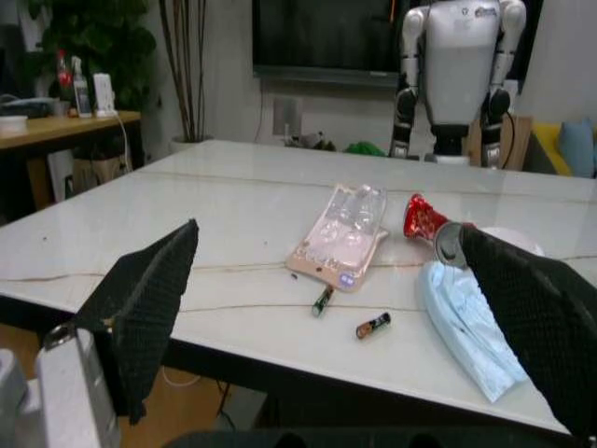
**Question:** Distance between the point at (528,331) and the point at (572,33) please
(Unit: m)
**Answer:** About 2.756 m

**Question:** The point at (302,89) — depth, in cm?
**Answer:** About 255.6 cm

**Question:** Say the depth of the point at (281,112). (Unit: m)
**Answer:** About 2.061 m

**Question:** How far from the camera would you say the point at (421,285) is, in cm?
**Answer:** About 36.4 cm

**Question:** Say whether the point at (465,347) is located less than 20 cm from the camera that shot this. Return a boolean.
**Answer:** False

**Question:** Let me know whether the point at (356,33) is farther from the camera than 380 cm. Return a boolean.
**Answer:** False

